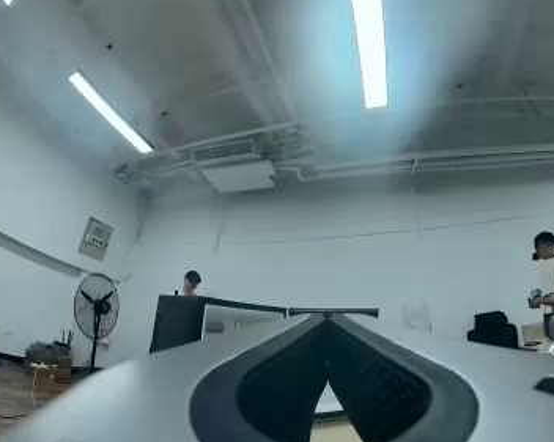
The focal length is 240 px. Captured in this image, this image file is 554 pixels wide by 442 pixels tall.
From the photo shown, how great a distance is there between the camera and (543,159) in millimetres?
1692

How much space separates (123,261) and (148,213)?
985 millimetres

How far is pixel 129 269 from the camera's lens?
4059mm

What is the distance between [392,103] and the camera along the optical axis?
8.625 feet

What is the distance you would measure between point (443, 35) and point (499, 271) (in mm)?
2756

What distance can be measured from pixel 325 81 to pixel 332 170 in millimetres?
1068

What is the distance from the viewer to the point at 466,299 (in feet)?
6.511

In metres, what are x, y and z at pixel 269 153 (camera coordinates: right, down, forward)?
(-0.108, -0.862, 2.993)

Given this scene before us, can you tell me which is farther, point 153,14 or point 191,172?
point 191,172

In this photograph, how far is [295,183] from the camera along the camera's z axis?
342.0 centimetres

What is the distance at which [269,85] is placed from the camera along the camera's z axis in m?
2.568

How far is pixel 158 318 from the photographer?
0.940m

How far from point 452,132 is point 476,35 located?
4.397 ft

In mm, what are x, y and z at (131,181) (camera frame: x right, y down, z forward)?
(-2630, -644, 4087)

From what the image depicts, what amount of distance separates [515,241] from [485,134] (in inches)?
60.46

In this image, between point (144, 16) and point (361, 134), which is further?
point (361, 134)

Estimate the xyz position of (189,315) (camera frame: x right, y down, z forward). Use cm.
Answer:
(-29.4, 31.1, 77.7)

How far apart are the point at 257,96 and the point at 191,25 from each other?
1.020 meters

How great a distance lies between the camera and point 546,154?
1639 mm

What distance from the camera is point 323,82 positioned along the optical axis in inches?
95.75

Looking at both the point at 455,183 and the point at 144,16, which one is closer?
the point at 144,16
